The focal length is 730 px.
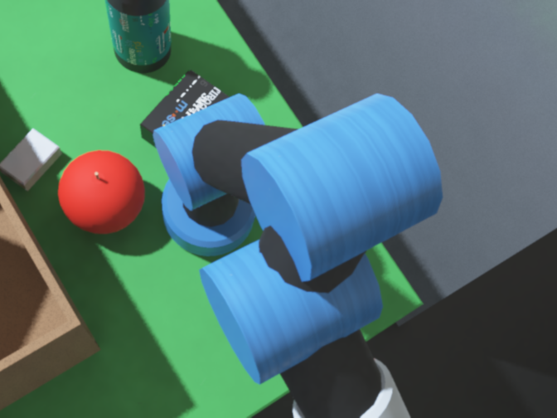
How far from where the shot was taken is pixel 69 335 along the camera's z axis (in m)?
0.487

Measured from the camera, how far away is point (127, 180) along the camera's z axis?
0.580 m

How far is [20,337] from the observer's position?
58.4cm

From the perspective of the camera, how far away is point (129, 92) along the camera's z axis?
0.668 metres

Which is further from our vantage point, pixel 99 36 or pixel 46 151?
pixel 99 36

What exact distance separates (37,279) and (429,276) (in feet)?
2.089

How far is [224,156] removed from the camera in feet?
1.339

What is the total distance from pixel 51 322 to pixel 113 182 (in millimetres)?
125

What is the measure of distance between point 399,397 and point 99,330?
11.83 inches

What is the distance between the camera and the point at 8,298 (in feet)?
1.945

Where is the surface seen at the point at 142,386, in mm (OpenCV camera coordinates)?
(-109, 142, 586)

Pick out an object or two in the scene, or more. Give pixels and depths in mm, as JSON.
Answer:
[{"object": "block", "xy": [30, 159], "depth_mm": 618}]

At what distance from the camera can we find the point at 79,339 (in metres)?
0.515

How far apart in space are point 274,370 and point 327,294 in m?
0.042

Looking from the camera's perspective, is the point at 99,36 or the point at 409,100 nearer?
the point at 99,36

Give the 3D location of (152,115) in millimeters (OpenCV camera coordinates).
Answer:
(-109, -81, 631)

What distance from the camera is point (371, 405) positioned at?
1.190 ft

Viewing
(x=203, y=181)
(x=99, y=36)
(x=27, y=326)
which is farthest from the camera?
(x=99, y=36)
